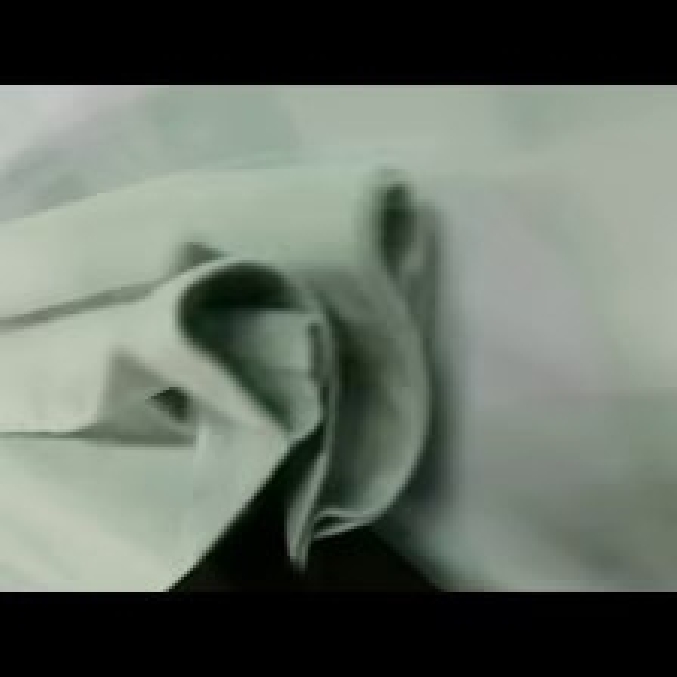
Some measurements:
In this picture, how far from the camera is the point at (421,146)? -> Its depth is about 0.122 metres.
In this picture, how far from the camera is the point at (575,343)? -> Its depth is about 0.119 metres.
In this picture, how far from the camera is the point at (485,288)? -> Its depth is about 0.126 metres.
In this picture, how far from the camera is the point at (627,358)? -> Its depth is about 0.115 metres.
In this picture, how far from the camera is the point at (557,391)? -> Its depth is about 0.125 metres.
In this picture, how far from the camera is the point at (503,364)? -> Its depth is about 0.130 metres.
